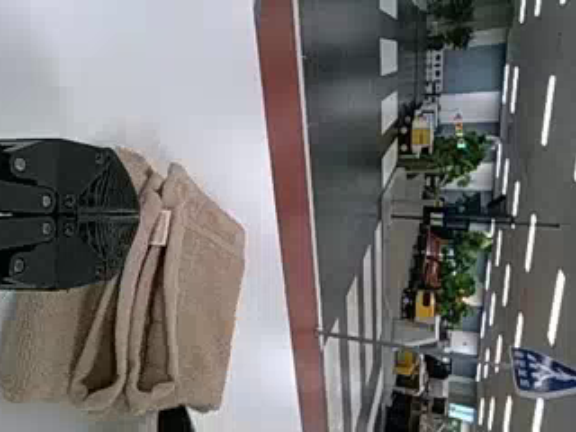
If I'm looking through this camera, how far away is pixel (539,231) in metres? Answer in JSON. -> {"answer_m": 7.76}
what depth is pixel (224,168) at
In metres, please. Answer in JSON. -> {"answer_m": 0.46}
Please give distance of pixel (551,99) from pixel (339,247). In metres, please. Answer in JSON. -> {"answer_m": 5.67}
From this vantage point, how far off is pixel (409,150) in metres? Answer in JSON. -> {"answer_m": 8.61}
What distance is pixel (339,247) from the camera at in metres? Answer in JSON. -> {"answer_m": 4.27}
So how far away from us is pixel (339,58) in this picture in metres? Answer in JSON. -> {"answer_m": 3.95}
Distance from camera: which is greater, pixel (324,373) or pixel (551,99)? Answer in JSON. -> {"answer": "pixel (551,99)"}
